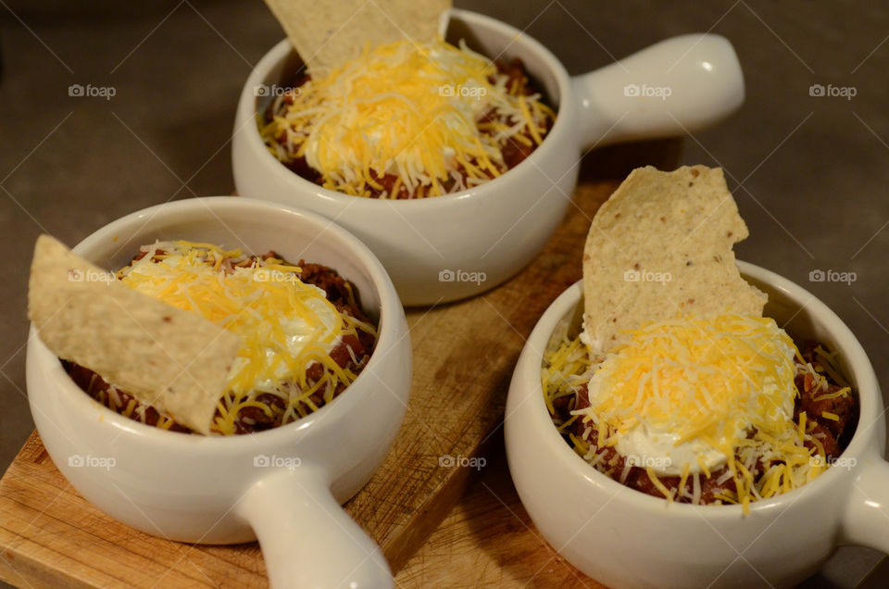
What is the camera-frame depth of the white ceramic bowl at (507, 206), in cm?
66.9
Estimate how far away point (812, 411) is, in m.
0.575
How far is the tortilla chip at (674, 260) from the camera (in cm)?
59.8
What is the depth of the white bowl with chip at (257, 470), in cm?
54.8
